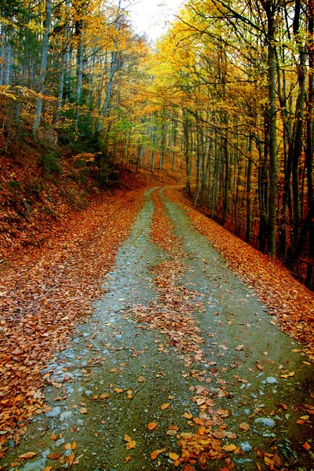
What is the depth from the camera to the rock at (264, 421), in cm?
320.7
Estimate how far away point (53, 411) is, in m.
3.29
